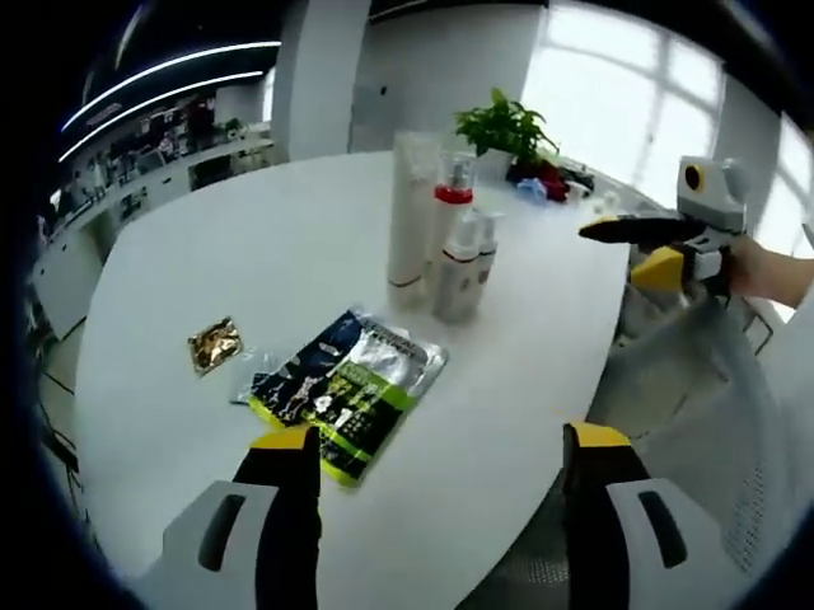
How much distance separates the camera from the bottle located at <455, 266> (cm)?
Roughly 25.0 centimeters
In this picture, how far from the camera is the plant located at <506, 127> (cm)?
Roughly 82.2 centimeters
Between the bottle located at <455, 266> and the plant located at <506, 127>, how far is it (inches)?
Roughly 36.0 inches
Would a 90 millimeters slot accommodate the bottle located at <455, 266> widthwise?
Yes
